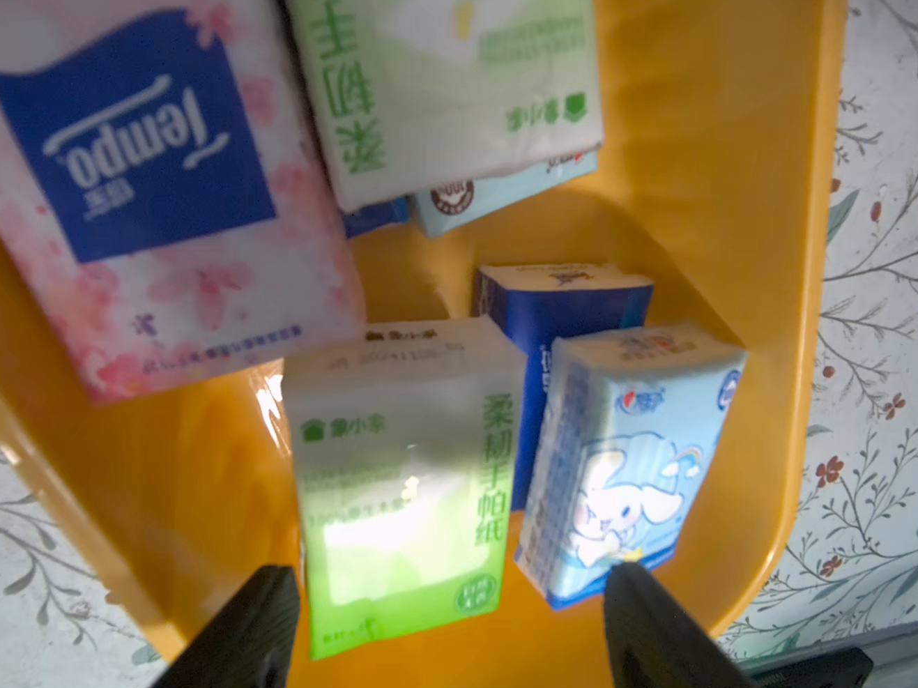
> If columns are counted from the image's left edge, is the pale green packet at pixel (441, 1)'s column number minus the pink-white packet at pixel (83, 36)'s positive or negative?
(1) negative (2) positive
(2)
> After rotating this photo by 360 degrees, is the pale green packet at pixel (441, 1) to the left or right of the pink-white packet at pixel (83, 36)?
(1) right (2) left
(1)
